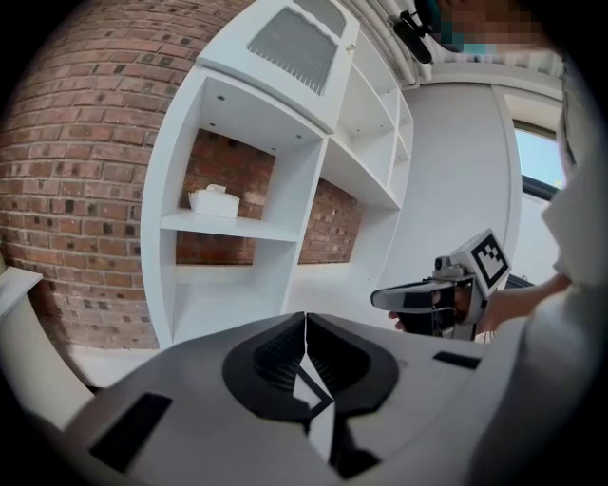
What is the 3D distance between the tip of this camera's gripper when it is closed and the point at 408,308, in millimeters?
125

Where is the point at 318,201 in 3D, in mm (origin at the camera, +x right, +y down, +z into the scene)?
(78, -227, 756)

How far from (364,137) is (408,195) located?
53.0cm

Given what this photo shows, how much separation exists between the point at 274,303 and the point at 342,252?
0.78 m

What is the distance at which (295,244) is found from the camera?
32.2 cm

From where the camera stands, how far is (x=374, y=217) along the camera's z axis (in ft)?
2.86

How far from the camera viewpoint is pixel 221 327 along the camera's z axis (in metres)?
0.28

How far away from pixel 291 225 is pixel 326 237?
572mm

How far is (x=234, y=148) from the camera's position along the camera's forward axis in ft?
1.39

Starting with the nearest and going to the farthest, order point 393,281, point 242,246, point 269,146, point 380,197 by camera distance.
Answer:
point 269,146
point 242,246
point 380,197
point 393,281

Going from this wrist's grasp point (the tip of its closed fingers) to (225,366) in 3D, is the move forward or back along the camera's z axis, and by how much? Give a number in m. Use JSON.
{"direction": "back", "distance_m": 0.071}

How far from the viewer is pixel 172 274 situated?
0.29 meters

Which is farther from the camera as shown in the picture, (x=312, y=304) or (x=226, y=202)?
(x=312, y=304)

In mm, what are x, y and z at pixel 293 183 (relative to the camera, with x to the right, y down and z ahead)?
(-29, -153, 349)

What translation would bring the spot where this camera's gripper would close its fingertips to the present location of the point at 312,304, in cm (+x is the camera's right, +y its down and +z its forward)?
(2.2, 17.9, 41.1)

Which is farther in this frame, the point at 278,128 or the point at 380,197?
the point at 380,197

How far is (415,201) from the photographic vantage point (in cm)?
81.9

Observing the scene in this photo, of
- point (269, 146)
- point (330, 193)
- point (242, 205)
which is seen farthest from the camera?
point (330, 193)

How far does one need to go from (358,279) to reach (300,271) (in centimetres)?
46.4

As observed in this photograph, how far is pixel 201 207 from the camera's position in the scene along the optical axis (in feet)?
0.88

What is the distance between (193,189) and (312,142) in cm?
39.7

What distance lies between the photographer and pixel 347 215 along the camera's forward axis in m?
0.96

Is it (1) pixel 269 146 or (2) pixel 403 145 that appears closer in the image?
(1) pixel 269 146

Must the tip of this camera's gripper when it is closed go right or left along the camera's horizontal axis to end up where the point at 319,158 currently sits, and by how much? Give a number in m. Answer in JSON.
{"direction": "right", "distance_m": 0.026}

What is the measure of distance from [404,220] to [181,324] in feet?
3.96

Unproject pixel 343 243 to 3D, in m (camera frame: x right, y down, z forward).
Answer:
(0.287, 0.001, 1.030)

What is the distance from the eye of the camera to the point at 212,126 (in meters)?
0.27
